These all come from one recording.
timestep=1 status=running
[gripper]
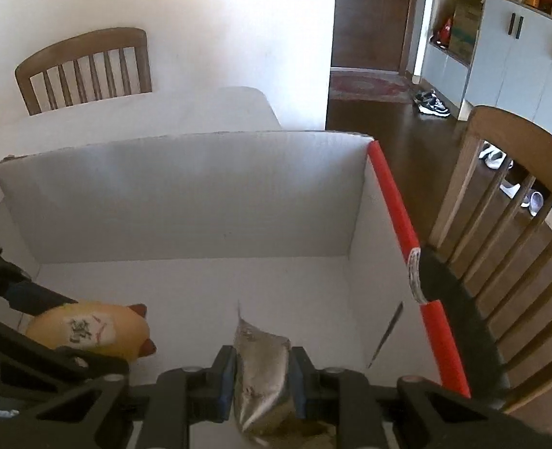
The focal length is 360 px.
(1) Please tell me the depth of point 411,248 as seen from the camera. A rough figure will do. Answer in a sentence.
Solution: The scene depth at point 411,248 is 15cm.
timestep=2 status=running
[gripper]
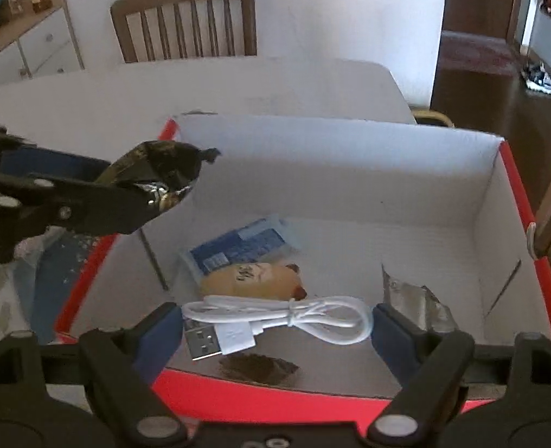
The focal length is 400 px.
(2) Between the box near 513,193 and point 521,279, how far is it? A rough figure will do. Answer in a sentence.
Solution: The distance from point 521,279 to the box near 513,193 is 6cm.
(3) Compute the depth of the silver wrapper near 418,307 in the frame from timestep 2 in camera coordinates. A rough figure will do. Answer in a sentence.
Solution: Seen from the camera, the silver wrapper near 418,307 in the frame from timestep 2 lies at a depth of 26cm.
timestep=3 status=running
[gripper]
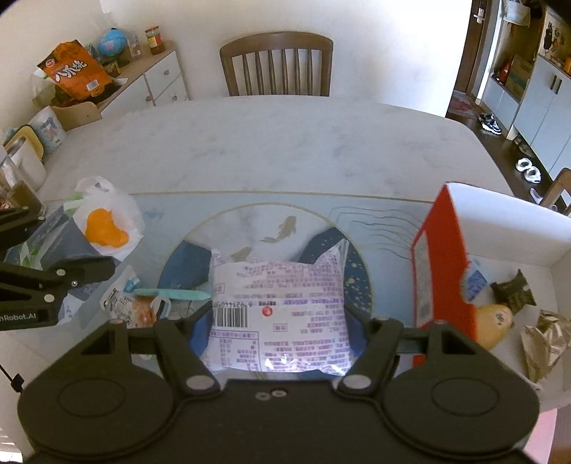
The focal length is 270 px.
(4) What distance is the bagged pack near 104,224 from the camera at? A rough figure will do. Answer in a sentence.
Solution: The distance from the camera to the bagged pack near 104,224 comes out to 15cm.
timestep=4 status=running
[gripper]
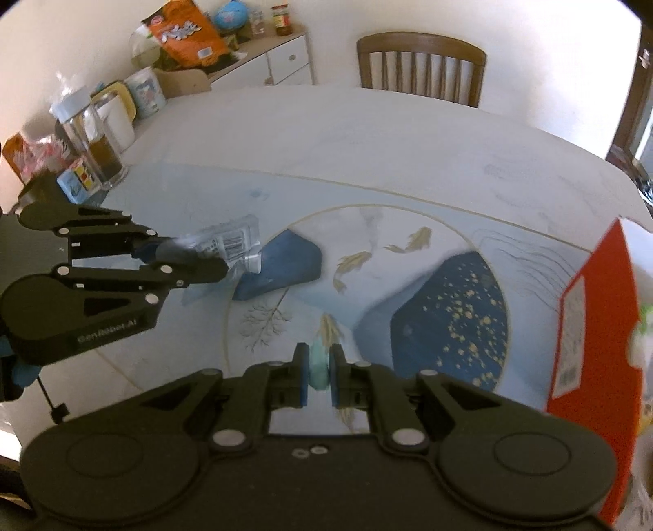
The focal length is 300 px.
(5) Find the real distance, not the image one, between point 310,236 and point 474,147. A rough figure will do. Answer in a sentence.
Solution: Measured point to point, point 310,236 and point 474,147 are 28cm apart.
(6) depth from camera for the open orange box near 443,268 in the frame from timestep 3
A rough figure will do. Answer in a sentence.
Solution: Along the camera's viewing axis, the open orange box near 443,268 in the frame from timestep 3 is 20cm out.
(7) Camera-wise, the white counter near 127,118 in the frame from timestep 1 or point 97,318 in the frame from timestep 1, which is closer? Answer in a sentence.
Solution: Comparing how far the white counter near 127,118 in the frame from timestep 1 and point 97,318 in the frame from timestep 1 are from the camera, the nearer is point 97,318 in the frame from timestep 1.
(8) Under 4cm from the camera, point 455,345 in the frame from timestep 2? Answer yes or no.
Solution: no
